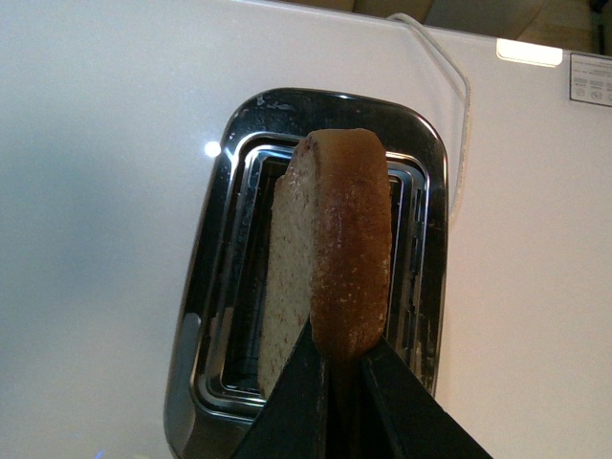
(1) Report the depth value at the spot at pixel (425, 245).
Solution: That's 9.3 inches.
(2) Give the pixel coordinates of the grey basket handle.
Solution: I don't see any grey basket handle in this image.
